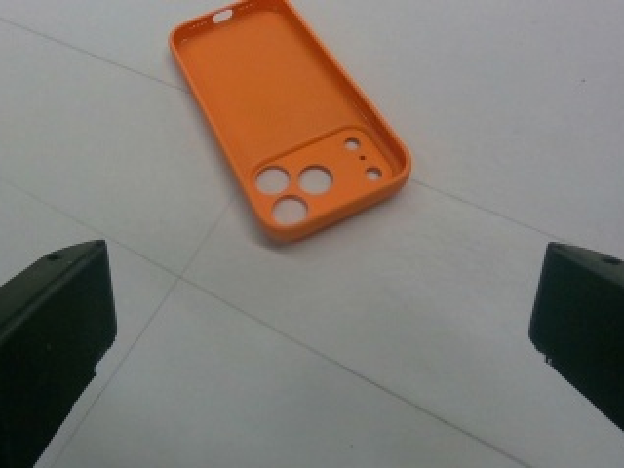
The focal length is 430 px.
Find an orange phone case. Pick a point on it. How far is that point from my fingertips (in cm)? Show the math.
Where the fingertips would meet: at (315, 258), depth: about 11.2 cm
Orange phone case: at (314, 151), depth: about 21.2 cm
Ahead = object depth - fingertip depth = 21.2 - 11.2 = 10.0 cm
Right of the fingertips: about 0.8 cm
Down from the fingertips: about -4.8 cm
Straight-line distance = sqrt(ahead^2 + right^2 + down^2) = sqrt(10.0^2 + 0.8^2 + (-4.8)^2) = 11.1 cm
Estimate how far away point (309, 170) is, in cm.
21.0
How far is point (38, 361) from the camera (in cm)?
6.6
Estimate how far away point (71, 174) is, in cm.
22.0
